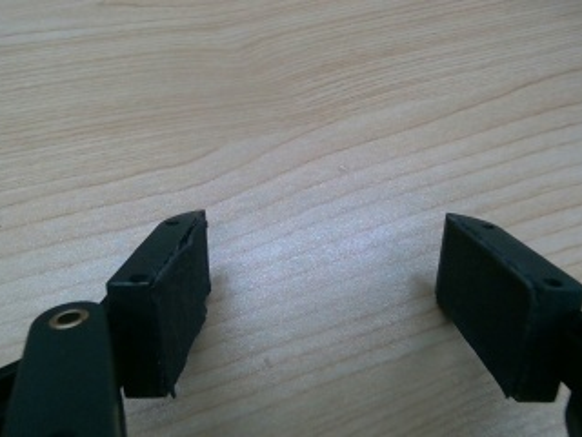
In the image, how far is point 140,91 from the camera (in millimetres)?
145

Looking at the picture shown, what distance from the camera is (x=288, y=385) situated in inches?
3.80

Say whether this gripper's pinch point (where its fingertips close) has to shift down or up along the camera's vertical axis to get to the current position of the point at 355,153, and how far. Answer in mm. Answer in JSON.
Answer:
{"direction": "up", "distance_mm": 29}

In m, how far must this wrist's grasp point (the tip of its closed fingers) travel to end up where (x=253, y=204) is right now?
0.024

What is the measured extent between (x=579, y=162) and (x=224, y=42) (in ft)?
0.448

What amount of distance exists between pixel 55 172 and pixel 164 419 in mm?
85

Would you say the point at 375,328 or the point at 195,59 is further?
the point at 195,59

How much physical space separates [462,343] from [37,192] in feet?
0.435

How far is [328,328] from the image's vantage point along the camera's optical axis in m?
0.104

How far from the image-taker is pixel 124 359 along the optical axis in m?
0.069

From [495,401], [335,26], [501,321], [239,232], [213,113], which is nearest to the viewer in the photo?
[501,321]

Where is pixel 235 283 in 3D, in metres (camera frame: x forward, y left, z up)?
(0.109, 0.015, -0.018)

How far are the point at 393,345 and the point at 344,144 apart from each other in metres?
0.066

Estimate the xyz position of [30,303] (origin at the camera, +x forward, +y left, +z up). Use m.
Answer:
(0.105, 0.071, -0.023)

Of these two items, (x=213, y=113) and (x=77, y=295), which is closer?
(x=77, y=295)

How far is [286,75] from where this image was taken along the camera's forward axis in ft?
0.493

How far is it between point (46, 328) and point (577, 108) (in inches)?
6.89

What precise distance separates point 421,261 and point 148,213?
0.269 ft

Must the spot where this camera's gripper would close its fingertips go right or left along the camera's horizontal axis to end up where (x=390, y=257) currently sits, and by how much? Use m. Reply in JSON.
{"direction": "right", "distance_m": 0.020}

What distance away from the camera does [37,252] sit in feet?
0.370

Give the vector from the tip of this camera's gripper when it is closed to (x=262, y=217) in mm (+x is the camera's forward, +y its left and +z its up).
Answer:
(6, 17, 8)

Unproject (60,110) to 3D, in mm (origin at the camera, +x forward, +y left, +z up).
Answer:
(140, 83, 39)

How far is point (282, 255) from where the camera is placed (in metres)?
0.114

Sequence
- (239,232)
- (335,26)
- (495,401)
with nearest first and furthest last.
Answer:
1. (495,401)
2. (239,232)
3. (335,26)

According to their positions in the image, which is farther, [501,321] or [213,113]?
[213,113]

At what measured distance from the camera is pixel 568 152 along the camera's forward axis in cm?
13.4

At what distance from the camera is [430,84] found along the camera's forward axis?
0.149 metres
